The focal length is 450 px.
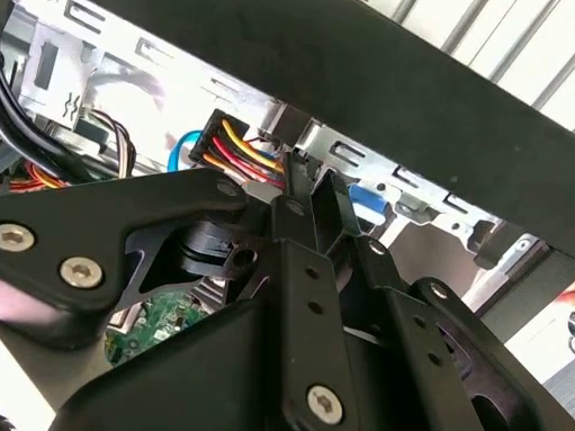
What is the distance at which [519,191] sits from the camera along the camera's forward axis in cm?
15.2

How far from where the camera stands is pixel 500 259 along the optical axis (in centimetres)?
17.1

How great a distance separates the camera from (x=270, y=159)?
17.3cm

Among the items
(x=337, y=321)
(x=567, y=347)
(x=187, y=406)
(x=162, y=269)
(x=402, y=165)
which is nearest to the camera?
(x=187, y=406)

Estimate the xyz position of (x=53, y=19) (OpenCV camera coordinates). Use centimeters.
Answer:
(-6.9, -5.8, 12.8)

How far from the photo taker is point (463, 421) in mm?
74

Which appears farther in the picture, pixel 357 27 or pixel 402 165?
pixel 402 165

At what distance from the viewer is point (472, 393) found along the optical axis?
10.6 cm

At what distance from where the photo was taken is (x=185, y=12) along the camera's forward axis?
0.124 meters

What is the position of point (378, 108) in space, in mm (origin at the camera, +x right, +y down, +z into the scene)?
(28, -33, 138)

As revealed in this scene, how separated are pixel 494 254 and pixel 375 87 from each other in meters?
0.083

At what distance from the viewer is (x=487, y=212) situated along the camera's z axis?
0.522ft

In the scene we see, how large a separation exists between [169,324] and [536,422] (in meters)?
0.347

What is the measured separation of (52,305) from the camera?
6.5 centimetres

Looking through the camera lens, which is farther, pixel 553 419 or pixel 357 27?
pixel 357 27

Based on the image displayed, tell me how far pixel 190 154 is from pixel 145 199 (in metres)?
0.080

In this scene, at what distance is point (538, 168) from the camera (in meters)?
0.147

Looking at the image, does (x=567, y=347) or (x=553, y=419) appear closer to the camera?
(x=553, y=419)

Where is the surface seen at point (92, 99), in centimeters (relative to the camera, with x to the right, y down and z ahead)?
(-13.7, -8.1, 30.7)

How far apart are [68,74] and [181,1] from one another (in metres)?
0.152

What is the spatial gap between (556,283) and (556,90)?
7.77 inches

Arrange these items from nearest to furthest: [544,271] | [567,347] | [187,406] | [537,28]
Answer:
[187,406] → [544,271] → [537,28] → [567,347]

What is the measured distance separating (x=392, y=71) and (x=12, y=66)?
10.39 inches
